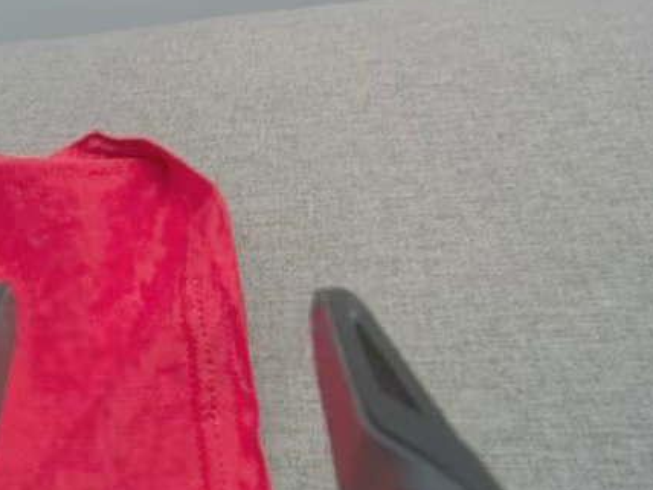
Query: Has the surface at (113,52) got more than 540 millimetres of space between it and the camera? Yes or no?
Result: no
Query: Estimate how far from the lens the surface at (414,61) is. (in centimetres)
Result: 32.8
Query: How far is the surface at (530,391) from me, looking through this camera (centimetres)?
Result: 21.0
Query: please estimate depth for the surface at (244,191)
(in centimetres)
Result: 26.4
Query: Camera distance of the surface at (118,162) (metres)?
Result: 0.231
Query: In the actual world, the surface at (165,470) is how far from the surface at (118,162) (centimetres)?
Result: 10.1
